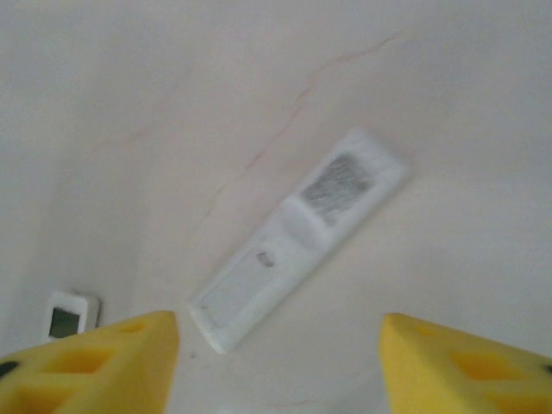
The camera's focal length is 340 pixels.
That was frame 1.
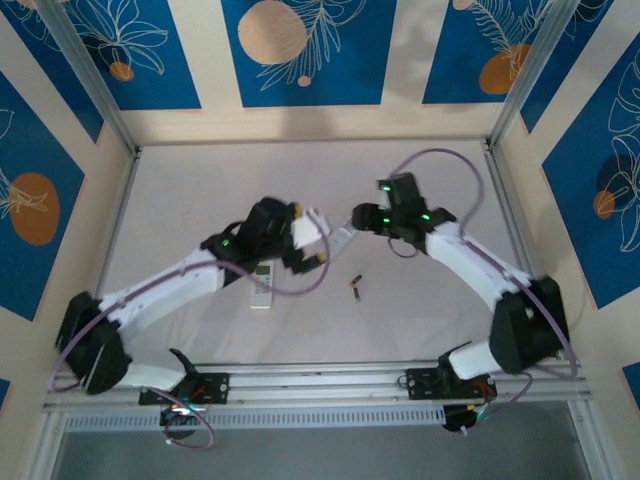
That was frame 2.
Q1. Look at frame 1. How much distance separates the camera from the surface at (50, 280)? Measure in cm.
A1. 34 centimeters

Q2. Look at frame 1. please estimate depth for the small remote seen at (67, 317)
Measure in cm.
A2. 30 centimeters

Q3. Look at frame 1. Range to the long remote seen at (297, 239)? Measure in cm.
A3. 24 centimeters

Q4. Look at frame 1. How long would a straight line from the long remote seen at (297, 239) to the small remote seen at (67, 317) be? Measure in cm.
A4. 23 centimeters

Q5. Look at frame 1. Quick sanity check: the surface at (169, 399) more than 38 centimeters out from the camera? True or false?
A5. false

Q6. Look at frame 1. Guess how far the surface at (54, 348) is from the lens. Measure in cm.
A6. 7 centimeters

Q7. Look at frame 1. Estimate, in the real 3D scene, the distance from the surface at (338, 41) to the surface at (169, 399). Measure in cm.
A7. 31 centimeters

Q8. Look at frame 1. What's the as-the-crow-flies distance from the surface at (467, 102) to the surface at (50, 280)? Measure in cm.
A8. 40 centimeters

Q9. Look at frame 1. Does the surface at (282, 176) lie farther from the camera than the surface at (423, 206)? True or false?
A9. true

